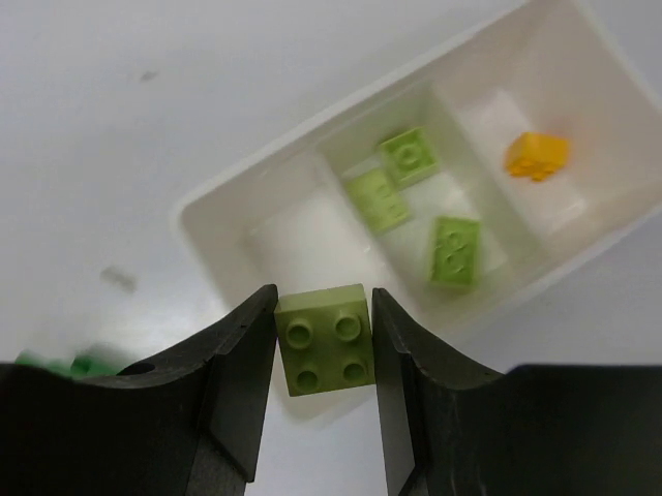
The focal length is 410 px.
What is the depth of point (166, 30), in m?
0.338
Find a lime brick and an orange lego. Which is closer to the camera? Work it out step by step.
Lime brick: at (323, 326), depth ≈ 13.2 cm
Orange lego: at (534, 155), depth ≈ 27.8 cm
Comparison: 13.2 < 27.8
Answer: lime brick
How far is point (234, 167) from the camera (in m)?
0.222
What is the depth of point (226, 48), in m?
0.334
